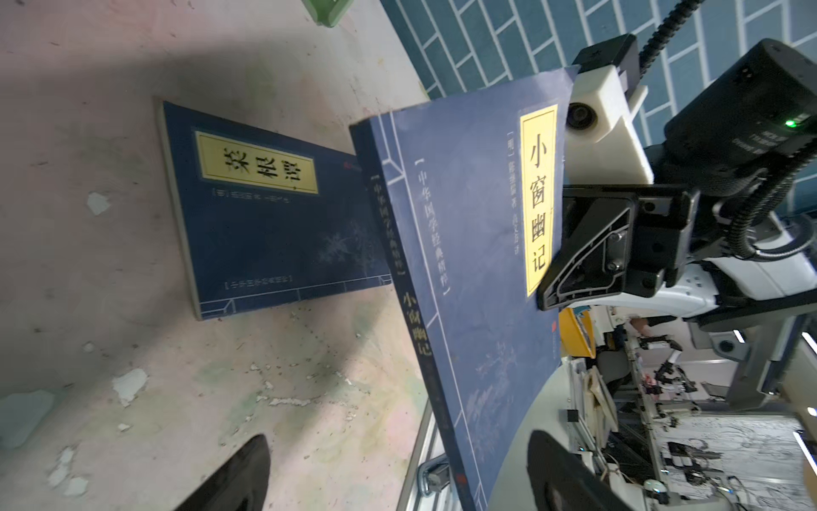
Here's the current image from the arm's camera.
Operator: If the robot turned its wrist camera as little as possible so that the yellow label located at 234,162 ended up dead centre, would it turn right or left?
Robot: left
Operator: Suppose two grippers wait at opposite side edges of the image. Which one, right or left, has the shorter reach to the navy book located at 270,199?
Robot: left
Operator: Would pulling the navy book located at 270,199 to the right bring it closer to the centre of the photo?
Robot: yes
